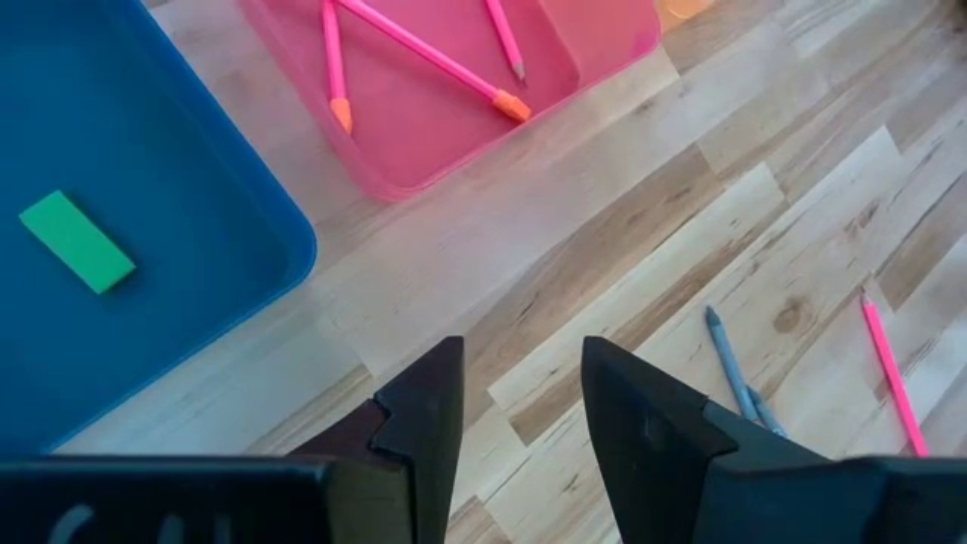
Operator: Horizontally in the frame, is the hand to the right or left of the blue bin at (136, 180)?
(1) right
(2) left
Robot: (1) right
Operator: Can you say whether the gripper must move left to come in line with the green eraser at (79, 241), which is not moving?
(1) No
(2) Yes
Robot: (2) Yes
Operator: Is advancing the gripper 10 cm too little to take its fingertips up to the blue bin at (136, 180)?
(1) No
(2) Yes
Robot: (2) Yes
